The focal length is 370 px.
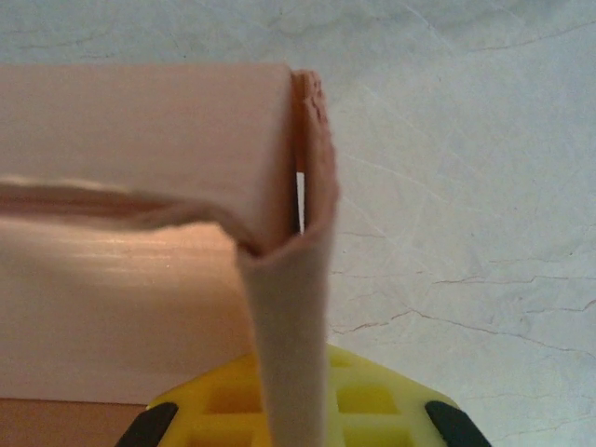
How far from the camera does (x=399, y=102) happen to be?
145 mm

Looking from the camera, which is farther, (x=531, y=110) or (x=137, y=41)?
(x=531, y=110)

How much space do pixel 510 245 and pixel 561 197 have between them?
3.2 cm

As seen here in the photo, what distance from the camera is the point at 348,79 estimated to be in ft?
0.46

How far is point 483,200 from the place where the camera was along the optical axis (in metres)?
0.16

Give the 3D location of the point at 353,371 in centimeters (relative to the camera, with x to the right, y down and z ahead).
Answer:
(1.2, 3.0, 7.4)

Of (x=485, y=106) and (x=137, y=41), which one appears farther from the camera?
(x=485, y=106)

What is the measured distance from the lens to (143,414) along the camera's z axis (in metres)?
0.06

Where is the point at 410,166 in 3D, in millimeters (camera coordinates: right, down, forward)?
(48, -24, 150)

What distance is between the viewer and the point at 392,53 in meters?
0.14

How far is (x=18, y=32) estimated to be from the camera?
0.12 meters

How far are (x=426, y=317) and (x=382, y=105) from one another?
0.09m

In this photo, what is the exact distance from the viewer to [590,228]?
0.17 m

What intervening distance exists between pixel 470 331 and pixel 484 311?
0.036ft

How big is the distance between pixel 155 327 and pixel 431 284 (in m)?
0.12

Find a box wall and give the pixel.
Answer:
(289, 354)

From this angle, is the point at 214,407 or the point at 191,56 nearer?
the point at 214,407

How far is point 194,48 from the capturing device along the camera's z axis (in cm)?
13.0
